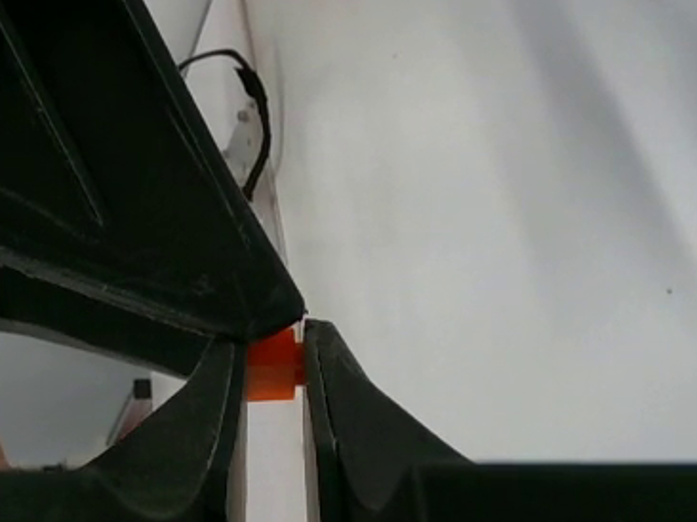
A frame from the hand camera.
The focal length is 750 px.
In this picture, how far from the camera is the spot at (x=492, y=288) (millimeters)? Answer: 359
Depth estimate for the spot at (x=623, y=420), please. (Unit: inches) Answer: 11.2
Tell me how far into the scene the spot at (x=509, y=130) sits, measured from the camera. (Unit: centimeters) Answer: 35.1
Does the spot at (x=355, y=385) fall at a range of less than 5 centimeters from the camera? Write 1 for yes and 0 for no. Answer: 0
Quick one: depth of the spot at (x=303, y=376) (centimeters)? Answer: 13.2
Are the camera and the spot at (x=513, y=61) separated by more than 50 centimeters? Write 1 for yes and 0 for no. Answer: 0
